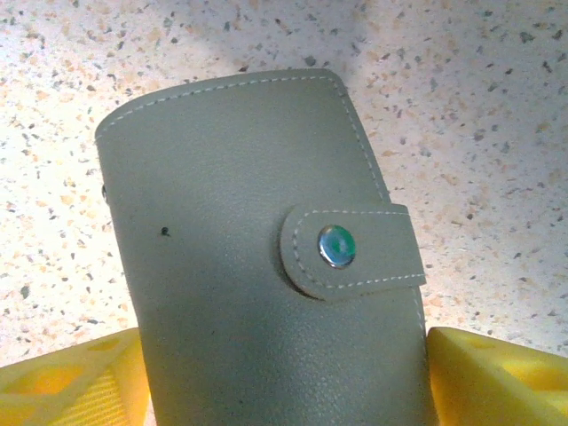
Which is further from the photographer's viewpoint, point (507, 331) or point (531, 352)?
point (507, 331)

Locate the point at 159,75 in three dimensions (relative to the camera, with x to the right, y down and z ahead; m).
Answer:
(-0.044, -0.049, 0.121)

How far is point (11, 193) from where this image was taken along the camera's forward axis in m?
0.13

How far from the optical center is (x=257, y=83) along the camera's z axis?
8.5 centimetres

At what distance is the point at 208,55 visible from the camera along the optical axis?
0.12 metres

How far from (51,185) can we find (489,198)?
0.16m

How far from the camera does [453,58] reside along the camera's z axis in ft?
0.38

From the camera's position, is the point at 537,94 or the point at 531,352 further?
the point at 537,94

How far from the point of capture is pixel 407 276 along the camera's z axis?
0.08m

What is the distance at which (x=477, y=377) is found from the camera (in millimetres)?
69

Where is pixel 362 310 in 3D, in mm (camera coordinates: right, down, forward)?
(17, 21, 77)

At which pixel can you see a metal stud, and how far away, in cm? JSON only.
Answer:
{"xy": [336, 247], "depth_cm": 7.6}

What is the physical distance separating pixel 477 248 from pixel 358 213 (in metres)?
0.07

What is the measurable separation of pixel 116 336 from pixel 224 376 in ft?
0.10

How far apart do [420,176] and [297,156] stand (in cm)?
5.8

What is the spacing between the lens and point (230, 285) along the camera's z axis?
73 millimetres

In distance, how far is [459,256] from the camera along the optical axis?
0.401ft

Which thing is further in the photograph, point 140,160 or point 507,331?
point 507,331
